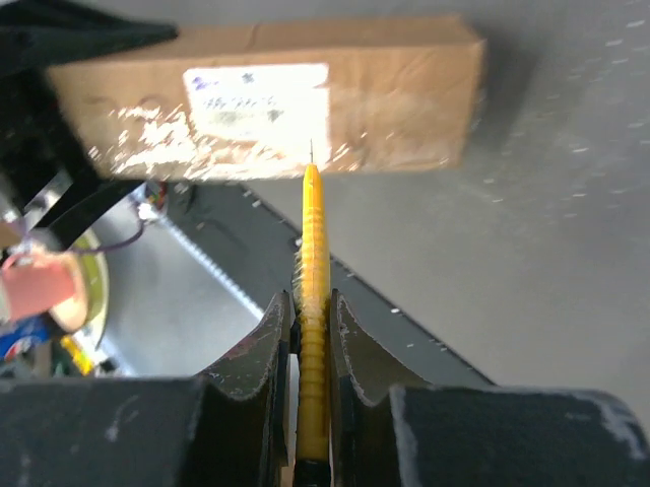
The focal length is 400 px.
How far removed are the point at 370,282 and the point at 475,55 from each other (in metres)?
0.213

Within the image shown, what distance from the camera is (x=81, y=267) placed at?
0.649m

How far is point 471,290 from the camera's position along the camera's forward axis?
0.311 m

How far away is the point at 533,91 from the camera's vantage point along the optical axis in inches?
10.02

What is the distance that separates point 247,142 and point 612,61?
21.7 cm

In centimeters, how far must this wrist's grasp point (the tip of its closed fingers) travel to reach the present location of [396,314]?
22.0

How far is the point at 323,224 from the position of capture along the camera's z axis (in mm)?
150

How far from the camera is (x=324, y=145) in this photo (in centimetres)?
23.3

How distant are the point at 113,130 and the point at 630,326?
0.341 meters

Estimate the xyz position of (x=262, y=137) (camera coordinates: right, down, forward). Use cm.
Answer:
(-3.6, -6.4, 23.2)

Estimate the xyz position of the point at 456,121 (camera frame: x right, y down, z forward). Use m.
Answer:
(0.075, -0.071, 0.224)

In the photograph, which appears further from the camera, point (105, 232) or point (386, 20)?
point (105, 232)

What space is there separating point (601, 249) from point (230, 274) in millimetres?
373

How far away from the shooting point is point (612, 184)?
0.790 feet

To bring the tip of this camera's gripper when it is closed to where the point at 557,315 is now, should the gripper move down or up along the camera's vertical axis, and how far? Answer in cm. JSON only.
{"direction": "down", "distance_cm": 2.8}

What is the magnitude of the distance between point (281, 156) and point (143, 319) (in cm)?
52.1

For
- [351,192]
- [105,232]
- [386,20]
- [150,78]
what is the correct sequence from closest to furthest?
1. [150,78]
2. [386,20]
3. [351,192]
4. [105,232]

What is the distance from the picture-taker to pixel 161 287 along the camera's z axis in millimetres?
589

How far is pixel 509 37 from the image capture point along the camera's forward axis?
25.5 cm

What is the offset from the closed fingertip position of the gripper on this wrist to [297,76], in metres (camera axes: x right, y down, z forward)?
(-0.011, -0.110, 0.060)

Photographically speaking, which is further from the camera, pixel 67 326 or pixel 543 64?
pixel 67 326

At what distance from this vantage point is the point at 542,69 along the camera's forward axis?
0.815 ft

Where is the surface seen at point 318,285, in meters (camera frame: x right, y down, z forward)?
(-0.002, 0.013, 0.132)

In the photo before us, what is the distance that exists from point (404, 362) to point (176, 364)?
406 mm

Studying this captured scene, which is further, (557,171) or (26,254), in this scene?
(26,254)

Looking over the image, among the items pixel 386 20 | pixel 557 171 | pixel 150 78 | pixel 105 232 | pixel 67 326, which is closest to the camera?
pixel 150 78

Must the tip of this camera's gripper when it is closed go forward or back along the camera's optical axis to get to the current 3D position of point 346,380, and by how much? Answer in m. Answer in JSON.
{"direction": "back", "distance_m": 0.075}
